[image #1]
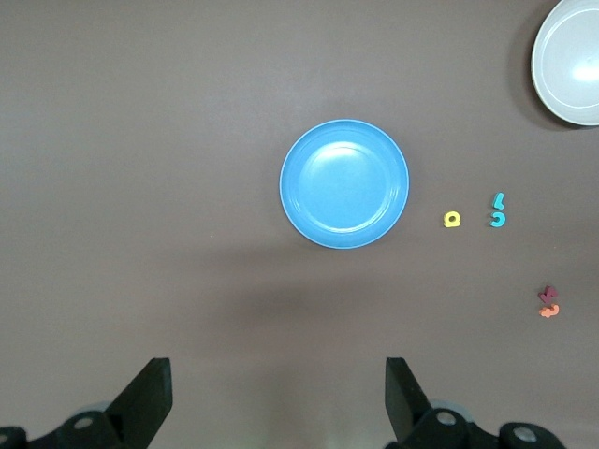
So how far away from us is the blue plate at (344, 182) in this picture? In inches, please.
22.4 in.
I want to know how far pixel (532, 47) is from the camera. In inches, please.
21.4 in.
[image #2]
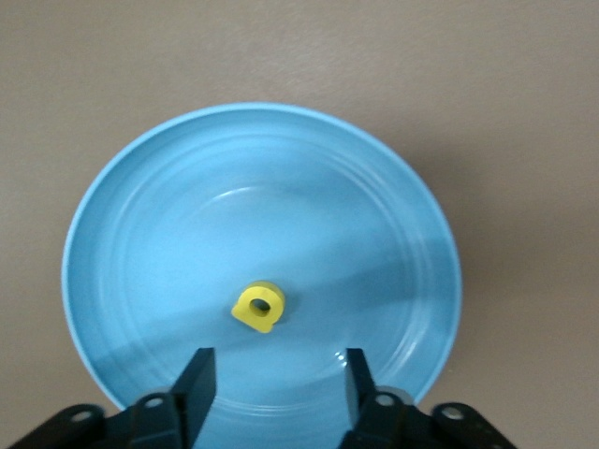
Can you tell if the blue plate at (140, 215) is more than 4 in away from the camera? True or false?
True.
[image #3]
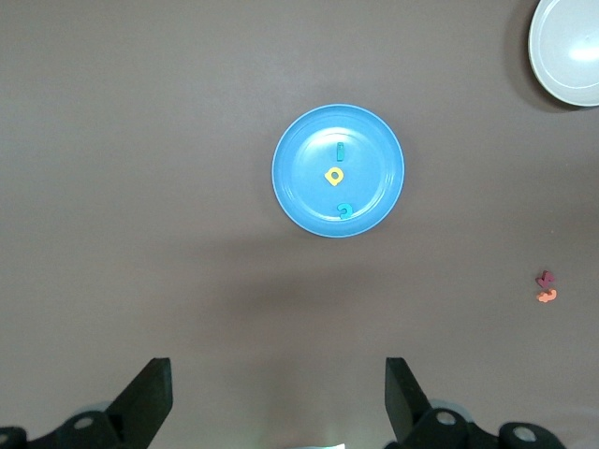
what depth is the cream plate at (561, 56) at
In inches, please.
21.0 in.
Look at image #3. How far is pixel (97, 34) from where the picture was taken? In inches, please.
20.1 in.
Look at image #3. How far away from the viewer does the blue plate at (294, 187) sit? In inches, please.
21.8 in.
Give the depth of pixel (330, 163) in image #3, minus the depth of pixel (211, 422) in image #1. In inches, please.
-3.6 in.
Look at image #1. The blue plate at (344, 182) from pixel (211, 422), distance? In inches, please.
18.9 in.
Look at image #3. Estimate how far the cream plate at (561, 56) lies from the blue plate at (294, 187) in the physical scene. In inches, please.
17.4 in.
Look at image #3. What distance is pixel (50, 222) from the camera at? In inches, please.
22.1 in.
